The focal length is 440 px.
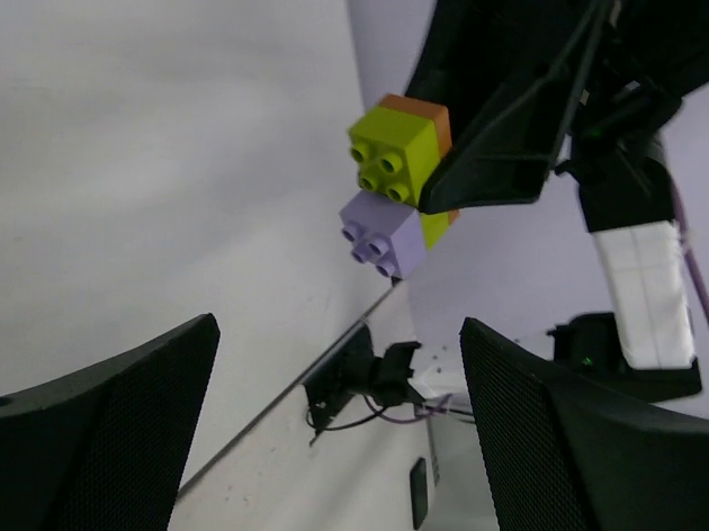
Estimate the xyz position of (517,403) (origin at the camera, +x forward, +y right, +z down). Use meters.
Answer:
(0.098, 0.036, 0.031)

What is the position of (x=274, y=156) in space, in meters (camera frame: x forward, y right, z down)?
(0.583, -0.106, -0.143)

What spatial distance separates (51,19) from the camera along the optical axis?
1.137 ft

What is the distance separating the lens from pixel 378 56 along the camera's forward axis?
779 millimetres

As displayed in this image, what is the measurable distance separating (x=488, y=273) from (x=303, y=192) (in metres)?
0.41

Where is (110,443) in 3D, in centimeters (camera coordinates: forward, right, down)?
(8.5, -4.7, 3.5)

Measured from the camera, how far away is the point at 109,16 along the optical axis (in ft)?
1.27

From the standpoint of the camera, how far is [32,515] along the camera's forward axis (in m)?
0.07

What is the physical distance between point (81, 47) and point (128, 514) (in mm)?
404

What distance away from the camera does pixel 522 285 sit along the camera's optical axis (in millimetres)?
825

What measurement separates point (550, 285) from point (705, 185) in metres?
0.27

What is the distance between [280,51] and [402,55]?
256mm

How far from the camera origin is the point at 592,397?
81 mm

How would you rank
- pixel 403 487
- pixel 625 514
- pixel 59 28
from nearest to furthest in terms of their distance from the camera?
pixel 625 514, pixel 59 28, pixel 403 487

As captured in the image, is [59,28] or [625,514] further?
[59,28]

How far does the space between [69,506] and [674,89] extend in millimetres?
329

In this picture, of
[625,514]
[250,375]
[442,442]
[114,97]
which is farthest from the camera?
[442,442]

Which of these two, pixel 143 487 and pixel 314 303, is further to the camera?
pixel 314 303

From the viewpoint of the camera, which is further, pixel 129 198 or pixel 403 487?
pixel 403 487

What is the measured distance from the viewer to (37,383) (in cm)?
33.4

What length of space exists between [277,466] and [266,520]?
0.07 metres

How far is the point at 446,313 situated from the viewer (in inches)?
36.38

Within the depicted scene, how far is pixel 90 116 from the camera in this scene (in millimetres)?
373
